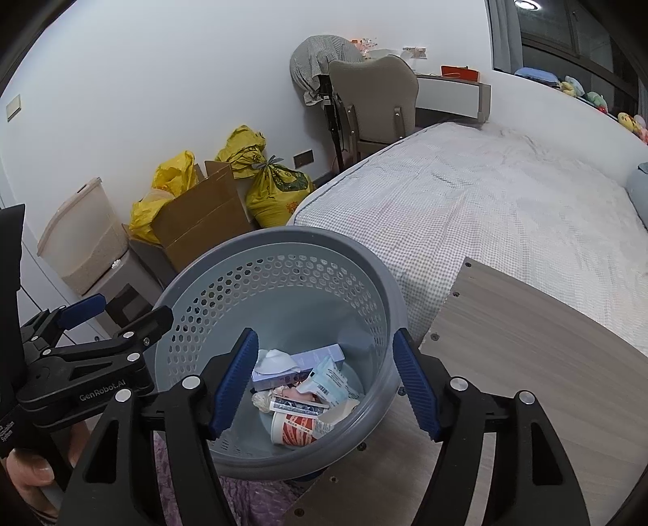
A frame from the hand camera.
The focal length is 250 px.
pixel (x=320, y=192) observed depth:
24.5 inches.
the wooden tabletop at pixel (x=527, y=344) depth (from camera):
6.7 inches.
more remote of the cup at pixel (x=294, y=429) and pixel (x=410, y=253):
Pixel (x=410, y=253).
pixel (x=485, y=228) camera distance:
16.6 inches.
